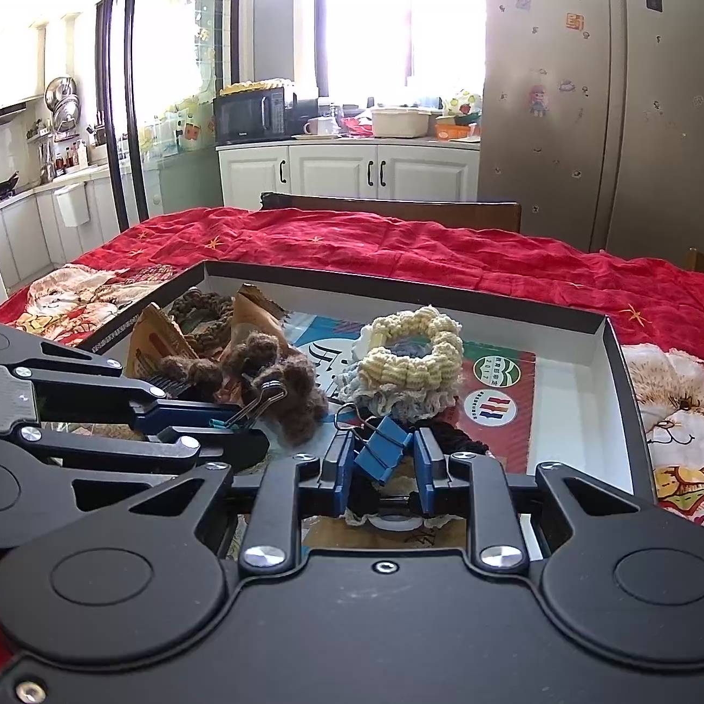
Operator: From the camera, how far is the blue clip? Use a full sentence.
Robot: In this image, the depth of the blue clip is roughly 136 mm.
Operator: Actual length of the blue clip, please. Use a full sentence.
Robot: The longest side of the blue clip is approximately 20 mm.
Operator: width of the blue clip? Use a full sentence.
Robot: The estimated width of the blue clip is 13 mm.
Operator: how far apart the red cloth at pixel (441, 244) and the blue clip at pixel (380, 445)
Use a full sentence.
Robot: Measured in 3D, the distance from the red cloth to the blue clip is 351 mm.
